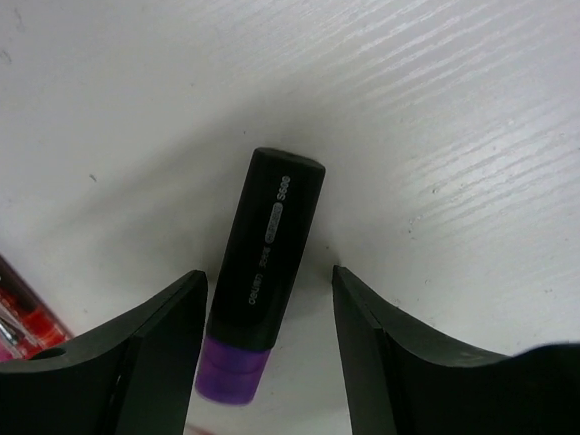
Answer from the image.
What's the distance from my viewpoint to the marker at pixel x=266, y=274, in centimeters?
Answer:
Roughly 13.5cm.
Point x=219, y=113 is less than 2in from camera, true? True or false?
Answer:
False.
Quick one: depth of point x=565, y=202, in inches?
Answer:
5.5in, roughly.
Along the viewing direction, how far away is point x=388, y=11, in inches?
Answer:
About 4.6in.
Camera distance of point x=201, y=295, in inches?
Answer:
Point x=201, y=295 sits about 5.5in away.
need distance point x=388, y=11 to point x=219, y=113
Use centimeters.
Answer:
~6.0cm
